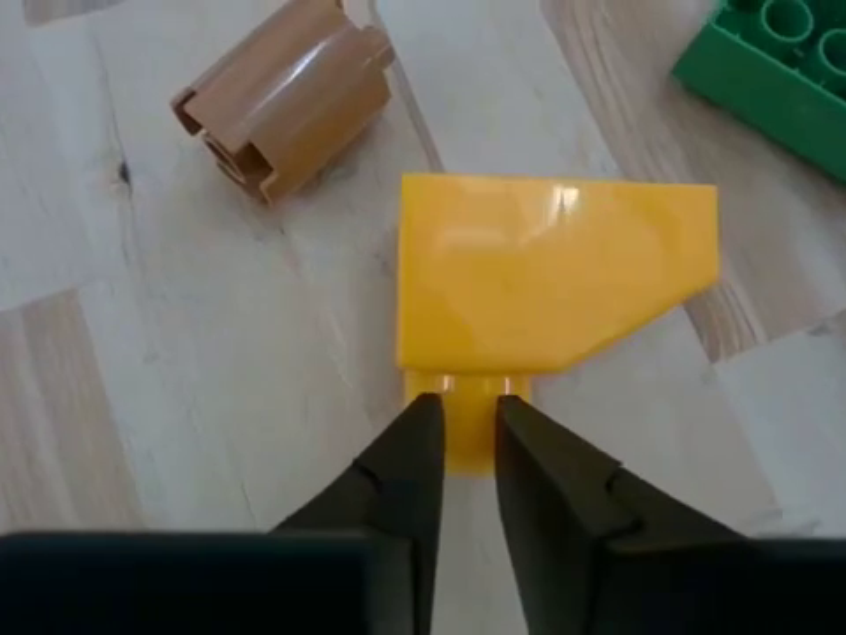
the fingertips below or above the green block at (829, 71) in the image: below
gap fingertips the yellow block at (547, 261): 3.3 centimeters
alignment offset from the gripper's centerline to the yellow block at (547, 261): right 1.5 centimeters and up 2.8 centimeters
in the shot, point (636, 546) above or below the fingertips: below
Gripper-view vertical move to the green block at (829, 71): up
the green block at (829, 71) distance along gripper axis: 5.3 centimeters
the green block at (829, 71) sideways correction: right 8.9 centimeters
